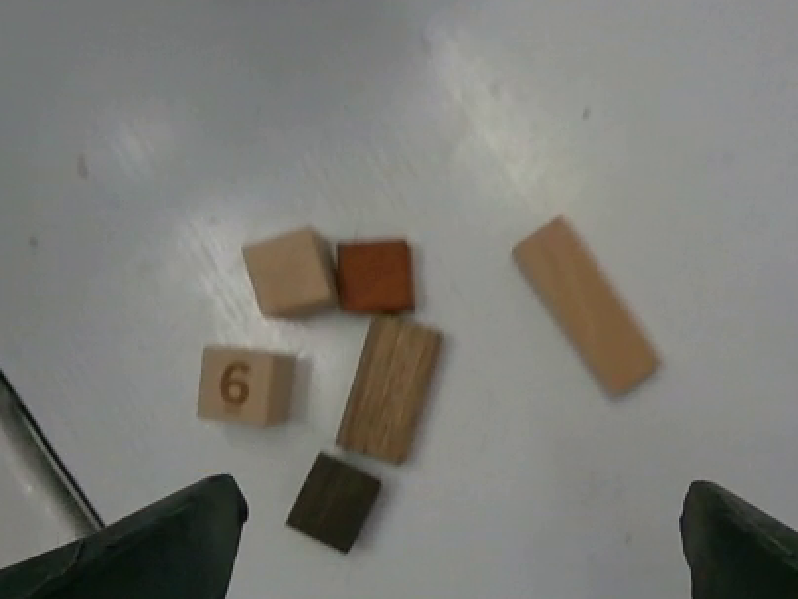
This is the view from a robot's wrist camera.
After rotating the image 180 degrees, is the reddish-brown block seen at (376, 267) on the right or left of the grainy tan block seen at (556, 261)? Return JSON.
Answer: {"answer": "right"}
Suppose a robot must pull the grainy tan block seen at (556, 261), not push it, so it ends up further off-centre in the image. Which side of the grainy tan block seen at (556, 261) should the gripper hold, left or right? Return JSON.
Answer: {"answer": "right"}
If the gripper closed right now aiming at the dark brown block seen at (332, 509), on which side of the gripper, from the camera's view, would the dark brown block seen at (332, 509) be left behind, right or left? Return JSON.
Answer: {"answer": "left"}
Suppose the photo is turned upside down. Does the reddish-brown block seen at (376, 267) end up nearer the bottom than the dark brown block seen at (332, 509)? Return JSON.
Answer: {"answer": "yes"}
